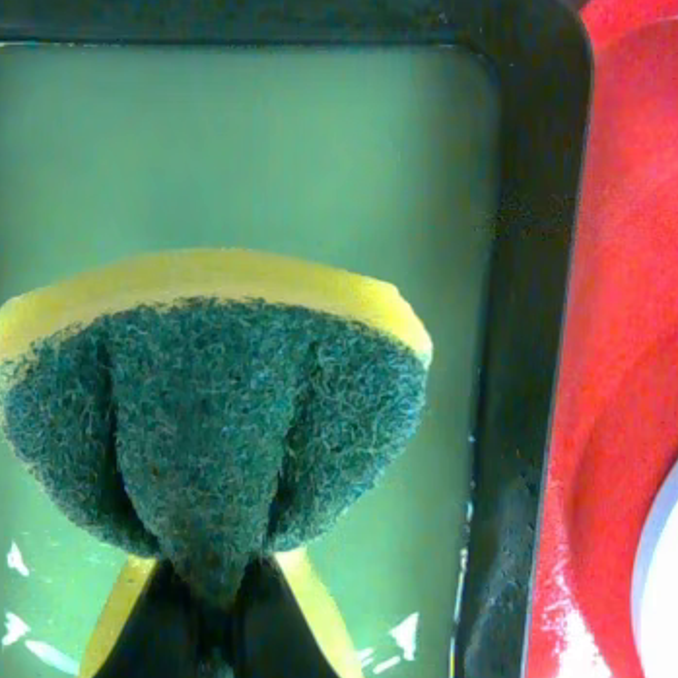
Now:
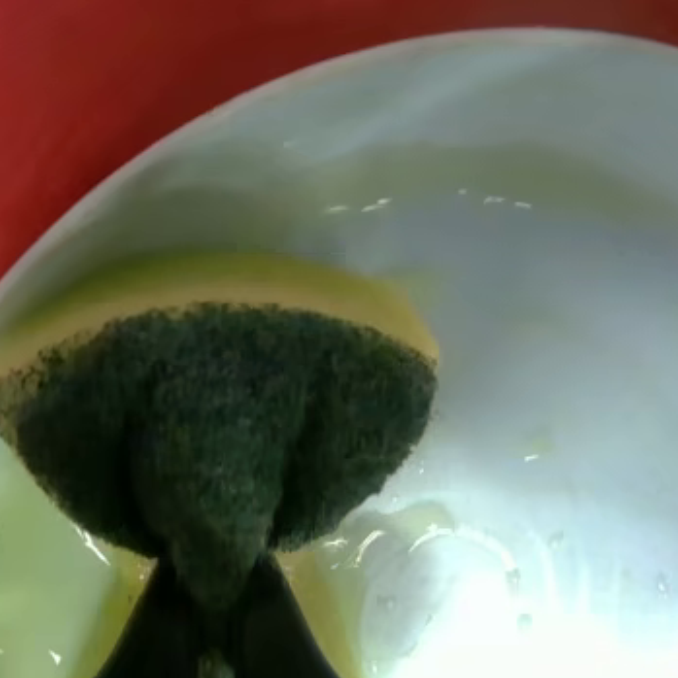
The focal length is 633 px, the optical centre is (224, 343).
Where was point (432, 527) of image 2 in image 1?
out of view
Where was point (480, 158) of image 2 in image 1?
out of view
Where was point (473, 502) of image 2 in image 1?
out of view
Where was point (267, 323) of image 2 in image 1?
moved
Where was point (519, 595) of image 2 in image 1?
out of view
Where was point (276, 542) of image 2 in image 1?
on the gripper
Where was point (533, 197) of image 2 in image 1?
out of view
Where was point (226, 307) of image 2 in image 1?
moved
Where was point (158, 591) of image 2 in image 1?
on the gripper
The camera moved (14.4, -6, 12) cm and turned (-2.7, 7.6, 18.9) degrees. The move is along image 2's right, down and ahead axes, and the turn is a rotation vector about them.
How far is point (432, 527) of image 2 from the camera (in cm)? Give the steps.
Match in image 1: out of view, so can't triangulate
Estimated depth ≈ 10.9 cm
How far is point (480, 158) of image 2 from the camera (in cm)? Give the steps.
Match in image 1: out of view, so can't triangulate
Estimated depth ≈ 9.9 cm
